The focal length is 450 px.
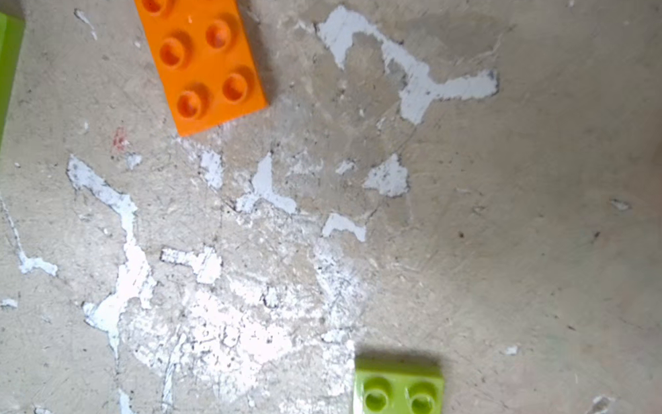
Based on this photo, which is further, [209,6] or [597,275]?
[597,275]

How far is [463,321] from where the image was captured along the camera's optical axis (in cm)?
17.0

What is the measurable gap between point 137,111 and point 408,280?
0.11 metres

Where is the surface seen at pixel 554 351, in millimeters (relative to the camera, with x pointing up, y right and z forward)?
(-49, 81, 172)

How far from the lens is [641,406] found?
6.90 inches

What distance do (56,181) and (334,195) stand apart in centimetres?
10.5

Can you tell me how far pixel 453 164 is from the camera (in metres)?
0.16

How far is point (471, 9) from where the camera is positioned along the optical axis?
153 millimetres

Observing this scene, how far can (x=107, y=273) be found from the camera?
169mm

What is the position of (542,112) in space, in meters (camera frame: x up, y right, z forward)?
(0.029, 0.070, 0.158)

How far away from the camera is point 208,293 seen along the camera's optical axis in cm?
17.0

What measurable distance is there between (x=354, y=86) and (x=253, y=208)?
54 millimetres

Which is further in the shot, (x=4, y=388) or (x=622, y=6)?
(x=4, y=388)

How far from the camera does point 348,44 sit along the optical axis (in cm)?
15.5

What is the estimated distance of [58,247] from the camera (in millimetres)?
168

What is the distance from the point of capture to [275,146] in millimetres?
161

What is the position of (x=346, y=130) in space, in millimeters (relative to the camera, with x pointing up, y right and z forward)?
(25, 5, 160)

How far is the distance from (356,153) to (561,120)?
69mm

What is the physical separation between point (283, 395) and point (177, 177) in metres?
0.09

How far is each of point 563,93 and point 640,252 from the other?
5.9 centimetres

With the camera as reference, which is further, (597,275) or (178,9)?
(597,275)
